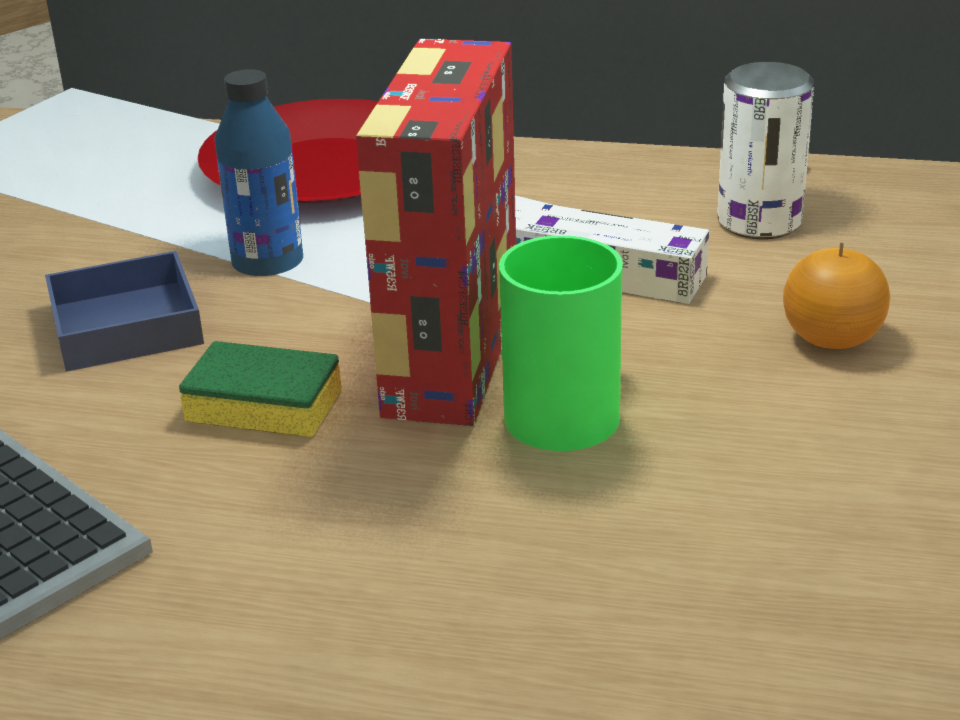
Tell me how far into the scene the mug at pixel <561, 341> sits, measured from the camera.
=> Roughly 90.7 centimetres.
Tell me the distance between the box at pixel <439, 226> and the bottle at pixel <257, 179>.
=> My estimate is 25.7 centimetres.
Depth ordering question: the box at pixel <439, 226> in front of the bottle at pixel <257, 179> relative to the camera?
=> Yes
I'd like to know the distance between the mug at pixel <561, 341> and the can at pixel <764, 149>.
=> Around 31.5 centimetres, point to point.
which is nearer, the spot at <764, 518> or the can at pixel <764, 149>
=> I'd say the spot at <764, 518>.
distance from camera to the spot at <404, 350>?
=> 95.4 centimetres or so.
What margin of depth does the spot at <125, 244> have over the spot at <213, 629>?
=> 38.7 centimetres more distance.
